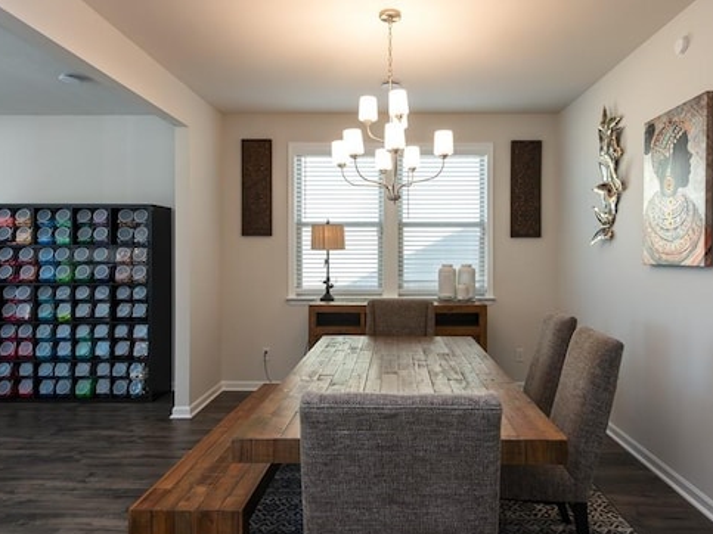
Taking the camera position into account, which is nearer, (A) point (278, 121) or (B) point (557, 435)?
(B) point (557, 435)

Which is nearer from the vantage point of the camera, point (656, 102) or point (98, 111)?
point (656, 102)

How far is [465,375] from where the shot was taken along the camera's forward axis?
2374mm

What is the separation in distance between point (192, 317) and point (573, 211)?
10.8 feet

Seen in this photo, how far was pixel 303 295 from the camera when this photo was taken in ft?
16.1

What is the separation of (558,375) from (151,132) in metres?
4.19

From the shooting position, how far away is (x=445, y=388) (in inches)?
83.8

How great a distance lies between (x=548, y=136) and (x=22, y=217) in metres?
4.81

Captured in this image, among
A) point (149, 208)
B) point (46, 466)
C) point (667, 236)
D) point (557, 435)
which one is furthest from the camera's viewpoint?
point (149, 208)

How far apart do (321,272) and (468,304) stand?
1.43 meters

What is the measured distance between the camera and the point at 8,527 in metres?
2.56

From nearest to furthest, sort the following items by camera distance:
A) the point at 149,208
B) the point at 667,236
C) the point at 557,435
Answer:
the point at 557,435
the point at 667,236
the point at 149,208

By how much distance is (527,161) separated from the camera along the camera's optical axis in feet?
15.4

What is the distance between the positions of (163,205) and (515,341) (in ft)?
11.7

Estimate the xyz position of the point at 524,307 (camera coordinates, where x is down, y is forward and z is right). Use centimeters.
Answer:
(38, 476, 158)

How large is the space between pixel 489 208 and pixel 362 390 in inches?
123

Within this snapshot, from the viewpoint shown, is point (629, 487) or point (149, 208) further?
point (149, 208)

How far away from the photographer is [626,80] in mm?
3302

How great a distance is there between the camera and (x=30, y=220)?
15.3ft

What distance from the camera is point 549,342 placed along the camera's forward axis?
2568 mm

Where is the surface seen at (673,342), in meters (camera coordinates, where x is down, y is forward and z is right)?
(0.42, 2.78, 1.76)

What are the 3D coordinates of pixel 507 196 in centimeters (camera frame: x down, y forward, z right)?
(-66, 476, 142)

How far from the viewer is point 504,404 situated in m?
1.91
